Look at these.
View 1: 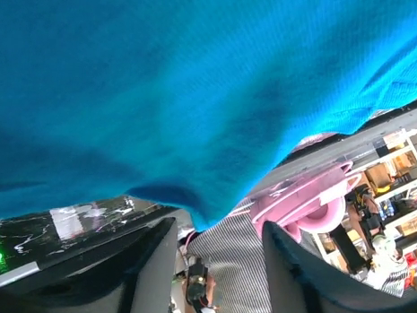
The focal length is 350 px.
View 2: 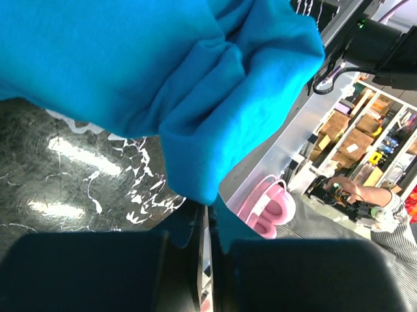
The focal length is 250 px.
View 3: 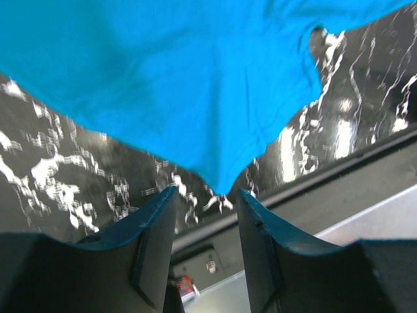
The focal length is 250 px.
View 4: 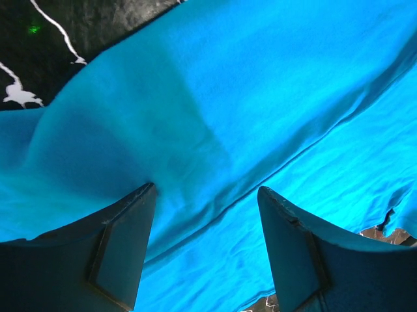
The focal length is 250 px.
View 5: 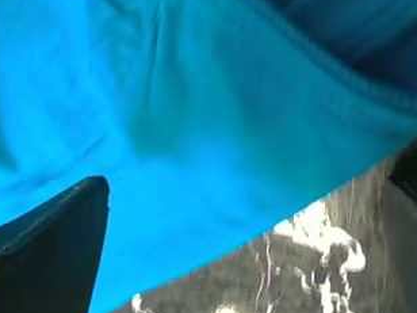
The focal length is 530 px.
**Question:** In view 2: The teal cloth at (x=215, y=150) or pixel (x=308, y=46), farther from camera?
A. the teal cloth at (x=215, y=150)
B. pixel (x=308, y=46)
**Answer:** B. pixel (x=308, y=46)

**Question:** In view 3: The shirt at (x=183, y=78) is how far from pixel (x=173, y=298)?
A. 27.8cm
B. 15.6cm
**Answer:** A. 27.8cm

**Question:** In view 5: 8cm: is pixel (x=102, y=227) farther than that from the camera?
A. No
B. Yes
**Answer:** B. Yes

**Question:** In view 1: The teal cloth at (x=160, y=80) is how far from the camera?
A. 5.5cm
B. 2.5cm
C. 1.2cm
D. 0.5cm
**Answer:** A. 5.5cm

